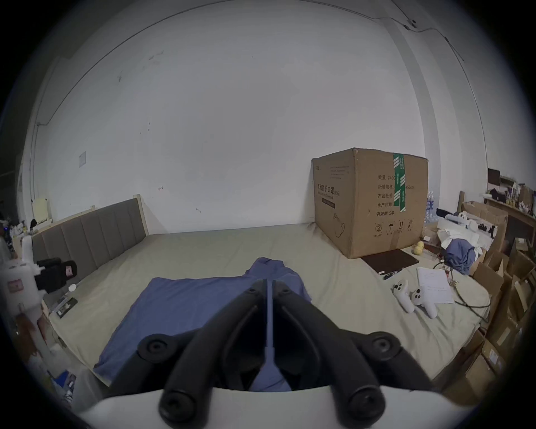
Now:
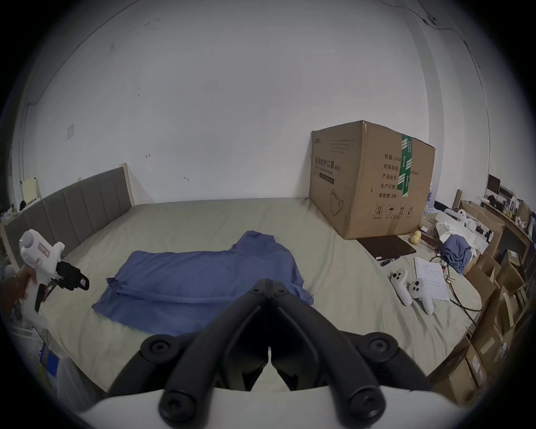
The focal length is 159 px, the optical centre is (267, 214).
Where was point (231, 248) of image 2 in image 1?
[245, 274]
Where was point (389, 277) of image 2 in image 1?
[391, 289]
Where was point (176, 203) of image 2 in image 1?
[189, 233]
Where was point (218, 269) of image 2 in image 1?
[234, 293]
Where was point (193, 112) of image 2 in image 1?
[201, 148]
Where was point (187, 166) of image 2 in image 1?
[198, 199]
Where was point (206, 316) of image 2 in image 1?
hidden
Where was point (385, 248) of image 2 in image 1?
[388, 263]
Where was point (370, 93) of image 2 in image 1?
[363, 114]
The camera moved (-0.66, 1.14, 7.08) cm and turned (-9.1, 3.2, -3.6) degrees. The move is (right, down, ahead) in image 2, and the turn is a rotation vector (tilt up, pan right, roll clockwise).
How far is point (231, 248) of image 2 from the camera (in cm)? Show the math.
Same point in image 1: (245, 274)
Lens distortion: small
Without the rotation = (245, 274) rotated by (9.1, -3.2, 3.6) degrees = (234, 245)
Disparity in x = 234 - 231 = 3 px, too small to triangulate
Estimated depth ≈ 57.5 cm
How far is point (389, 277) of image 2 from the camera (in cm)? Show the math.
Same point in image 1: (391, 289)
Lens distortion: too large to triangulate
Estimated depth ≈ 40.2 cm
